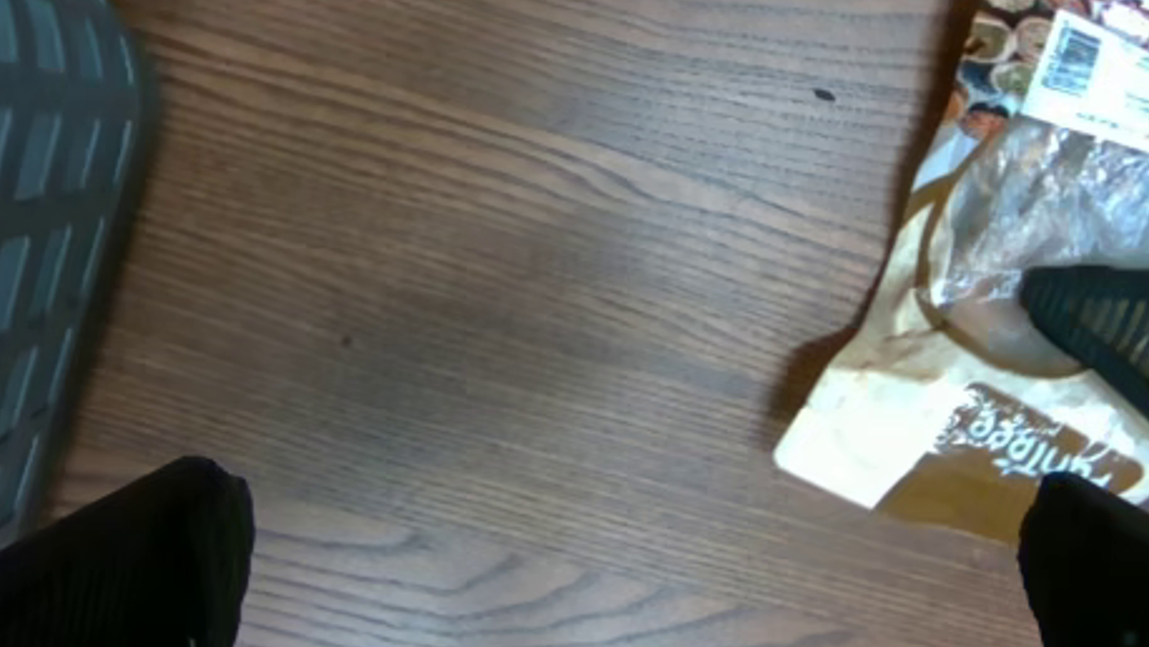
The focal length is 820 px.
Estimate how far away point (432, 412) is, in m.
0.31
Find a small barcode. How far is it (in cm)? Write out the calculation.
Location: (1074, 53)
Opposite edges: (1063, 91), (1082, 34)
Size in the image = √((1082 − 1063)² + (91 − 34)²) = 60 px
Real size ≈ 2.2 cm
Distance = focal length × real size / size in the image = 820 × 2.2 / 60 = 30.1 cm
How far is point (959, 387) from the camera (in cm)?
29.0
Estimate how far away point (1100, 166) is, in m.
0.29
